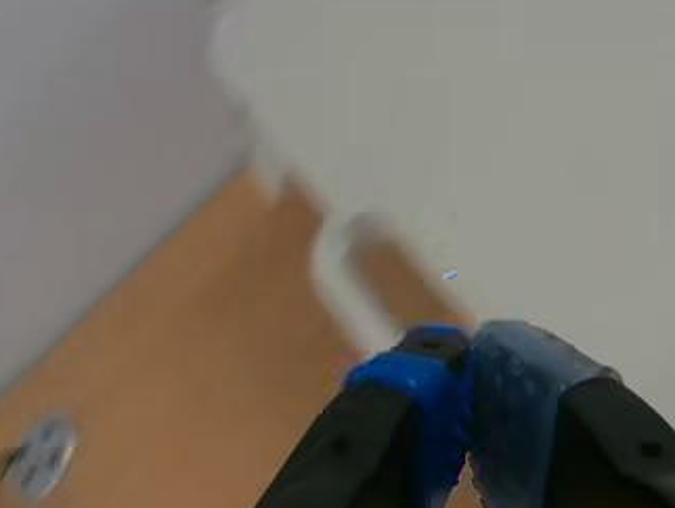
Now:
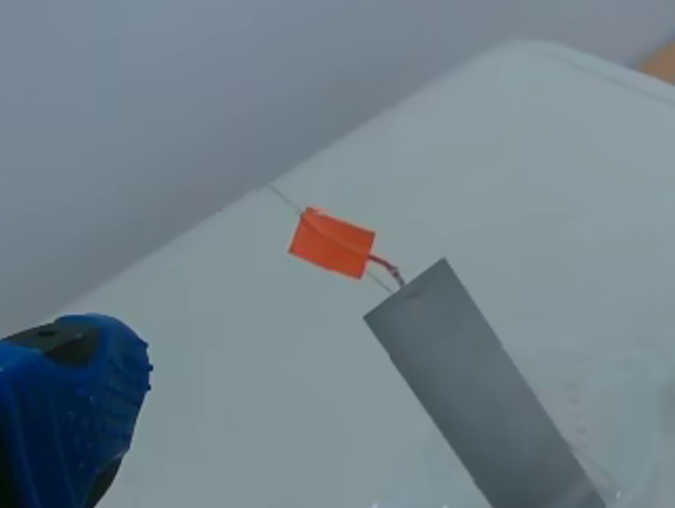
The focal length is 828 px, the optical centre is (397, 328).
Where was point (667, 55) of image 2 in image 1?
out of view
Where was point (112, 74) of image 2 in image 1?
out of view
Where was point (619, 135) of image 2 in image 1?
out of view
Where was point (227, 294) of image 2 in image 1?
out of view
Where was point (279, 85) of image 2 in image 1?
out of view
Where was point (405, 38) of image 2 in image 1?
out of view
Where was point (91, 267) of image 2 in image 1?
out of view
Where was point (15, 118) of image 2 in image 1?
out of view
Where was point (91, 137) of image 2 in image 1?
out of view
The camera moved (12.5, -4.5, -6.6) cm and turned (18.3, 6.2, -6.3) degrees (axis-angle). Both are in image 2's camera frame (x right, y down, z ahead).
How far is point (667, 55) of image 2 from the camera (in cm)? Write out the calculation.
Match in image 1: out of view, so can't triangulate
Depth ≈ 91.9 cm
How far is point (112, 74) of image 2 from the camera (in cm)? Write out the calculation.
Match in image 1: out of view, so can't triangulate
Depth ≈ 71.3 cm
